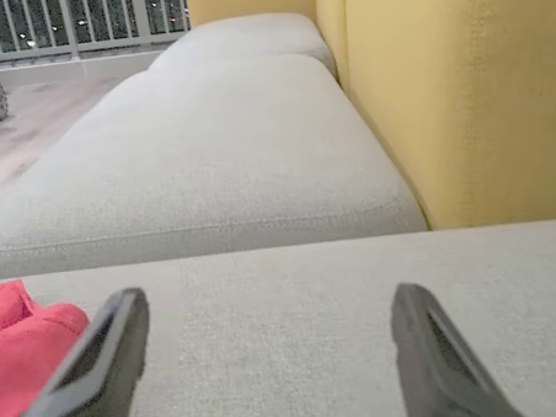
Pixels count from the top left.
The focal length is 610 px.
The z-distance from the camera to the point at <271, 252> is 49.8cm.
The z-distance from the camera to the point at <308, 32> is 214.4cm.
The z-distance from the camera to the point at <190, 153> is 81.3cm.
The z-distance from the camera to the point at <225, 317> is 39.4cm.
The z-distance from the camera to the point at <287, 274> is 45.2cm.
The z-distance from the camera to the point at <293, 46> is 186.0cm.
